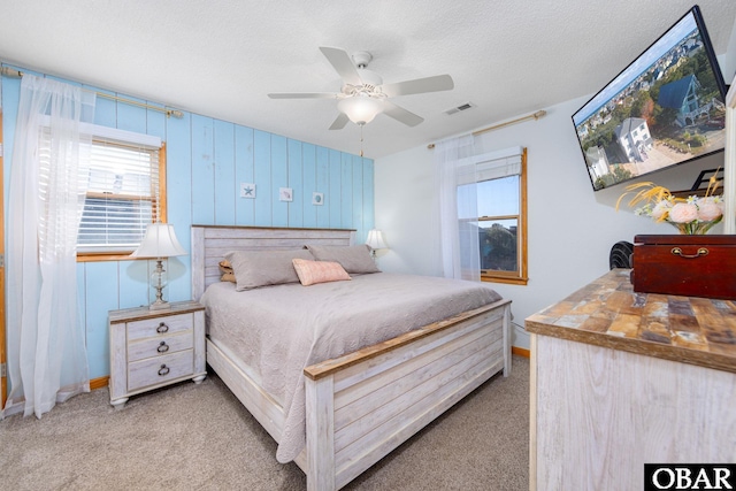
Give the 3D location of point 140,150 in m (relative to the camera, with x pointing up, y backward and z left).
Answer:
(0.85, -2.56, 2.03)

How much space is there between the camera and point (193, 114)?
2.81 meters

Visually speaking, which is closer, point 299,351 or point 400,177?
point 299,351

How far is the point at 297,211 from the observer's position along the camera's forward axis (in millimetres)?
3592

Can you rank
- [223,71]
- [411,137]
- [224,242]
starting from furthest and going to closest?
[411,137], [224,242], [223,71]

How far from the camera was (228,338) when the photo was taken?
83.4 inches

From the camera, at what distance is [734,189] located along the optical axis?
3.95 ft

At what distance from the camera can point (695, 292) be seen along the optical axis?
0.95 meters

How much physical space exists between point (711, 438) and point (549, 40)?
84.9 inches

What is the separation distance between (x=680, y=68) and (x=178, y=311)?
3.47 meters

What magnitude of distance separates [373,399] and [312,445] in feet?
1.20

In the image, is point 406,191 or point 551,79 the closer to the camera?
point 551,79

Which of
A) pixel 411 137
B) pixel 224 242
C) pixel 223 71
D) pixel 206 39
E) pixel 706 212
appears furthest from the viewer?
pixel 411 137

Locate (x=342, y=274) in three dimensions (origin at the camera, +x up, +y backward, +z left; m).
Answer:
(-0.28, -2.80, 0.25)

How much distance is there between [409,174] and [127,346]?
3473 mm

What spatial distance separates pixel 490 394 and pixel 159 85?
3.60m

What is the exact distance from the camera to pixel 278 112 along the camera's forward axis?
279 cm

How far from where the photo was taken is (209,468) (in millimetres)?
1521

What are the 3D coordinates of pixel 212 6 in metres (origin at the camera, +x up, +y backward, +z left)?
(1.29, -1.55, 0.84)

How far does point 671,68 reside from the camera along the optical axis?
57.7 inches

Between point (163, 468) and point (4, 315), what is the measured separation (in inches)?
64.7

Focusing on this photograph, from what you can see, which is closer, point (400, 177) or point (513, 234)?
point (513, 234)

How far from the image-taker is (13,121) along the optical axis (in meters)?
2.05
